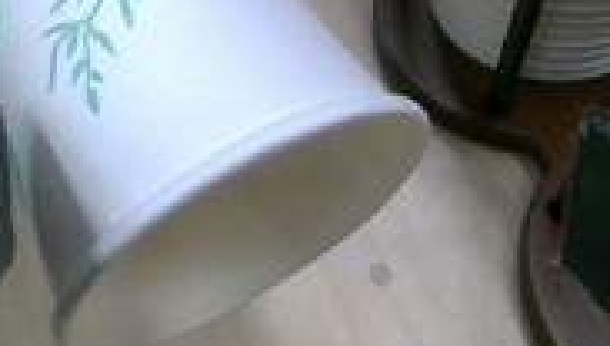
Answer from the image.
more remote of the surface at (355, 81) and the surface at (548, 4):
the surface at (548, 4)
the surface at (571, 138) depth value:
22 centimetres
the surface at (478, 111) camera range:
23 centimetres
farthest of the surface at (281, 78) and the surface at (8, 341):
the surface at (8, 341)
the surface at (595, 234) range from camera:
9 centimetres
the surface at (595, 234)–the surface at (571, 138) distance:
14 centimetres
